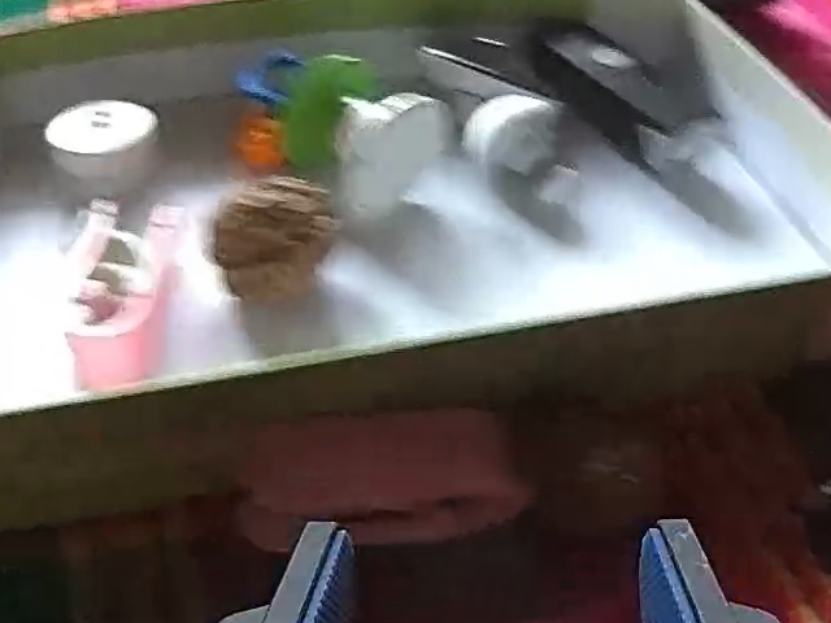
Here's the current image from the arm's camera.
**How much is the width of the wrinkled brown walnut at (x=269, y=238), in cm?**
2.7 cm

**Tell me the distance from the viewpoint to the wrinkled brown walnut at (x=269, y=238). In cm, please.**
16.3 cm

